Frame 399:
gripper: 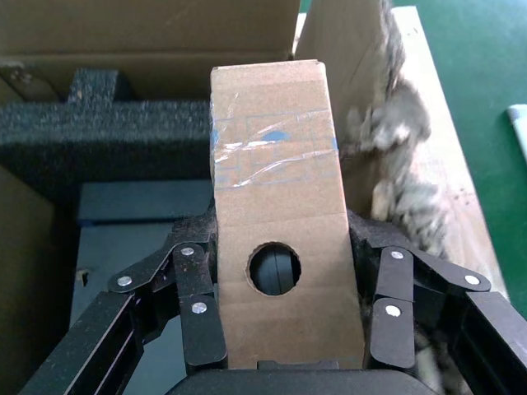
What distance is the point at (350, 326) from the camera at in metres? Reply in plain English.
The z-distance from the camera to the point at (350, 326) is 0.126 meters.
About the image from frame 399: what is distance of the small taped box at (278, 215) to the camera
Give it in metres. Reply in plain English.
The depth of the small taped box at (278, 215) is 0.136 meters.
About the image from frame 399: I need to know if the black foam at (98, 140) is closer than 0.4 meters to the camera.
yes
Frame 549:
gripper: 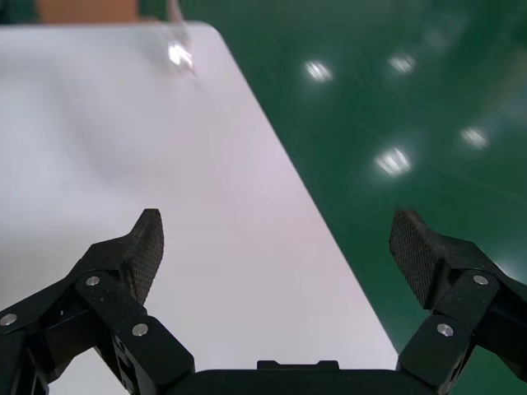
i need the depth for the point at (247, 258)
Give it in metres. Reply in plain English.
The point at (247, 258) appears at a camera distance of 0.589 meters.
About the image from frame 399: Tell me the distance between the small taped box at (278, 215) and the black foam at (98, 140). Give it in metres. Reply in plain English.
The small taped box at (278, 215) and the black foam at (98, 140) are 0.215 meters apart.
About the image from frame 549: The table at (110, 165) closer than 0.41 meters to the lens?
no
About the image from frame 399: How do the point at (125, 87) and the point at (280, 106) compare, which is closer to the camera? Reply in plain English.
When the point at (125, 87) and the point at (280, 106) are compared by distance to the camera, the closer is the point at (280, 106).
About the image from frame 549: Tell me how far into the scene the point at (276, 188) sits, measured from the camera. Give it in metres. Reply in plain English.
The image puts the point at (276, 188) at a depth of 0.682 meters.
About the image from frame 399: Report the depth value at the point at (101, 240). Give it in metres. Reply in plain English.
The point at (101, 240) lies at roughly 0.357 meters from the camera.
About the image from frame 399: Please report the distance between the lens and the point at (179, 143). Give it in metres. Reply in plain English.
The distance between the camera and the point at (179, 143) comes out to 0.298 meters.
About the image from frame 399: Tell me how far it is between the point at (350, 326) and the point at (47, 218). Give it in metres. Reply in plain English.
The distance from the point at (350, 326) to the point at (47, 218) is 0.375 meters.
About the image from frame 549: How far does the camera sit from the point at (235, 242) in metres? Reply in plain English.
From where the picture was taken, the point at (235, 242) is about 0.600 meters away.
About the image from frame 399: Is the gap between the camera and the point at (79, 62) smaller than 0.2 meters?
no
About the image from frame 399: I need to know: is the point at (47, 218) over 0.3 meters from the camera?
yes
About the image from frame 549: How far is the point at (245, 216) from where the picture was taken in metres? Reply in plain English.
The point at (245, 216) lies at roughly 0.635 meters from the camera.
